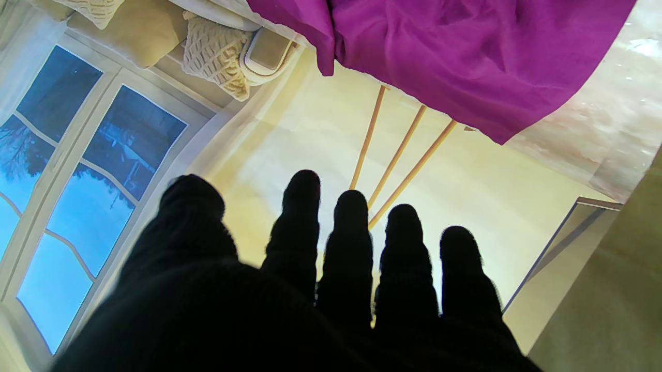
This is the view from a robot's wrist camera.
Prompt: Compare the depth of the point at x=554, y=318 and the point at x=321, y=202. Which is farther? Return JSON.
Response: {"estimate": "point at x=321, y=202"}

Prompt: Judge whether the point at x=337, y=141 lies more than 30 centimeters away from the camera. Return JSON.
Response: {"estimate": true}

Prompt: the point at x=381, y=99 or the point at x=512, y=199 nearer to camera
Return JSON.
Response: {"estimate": "point at x=512, y=199"}

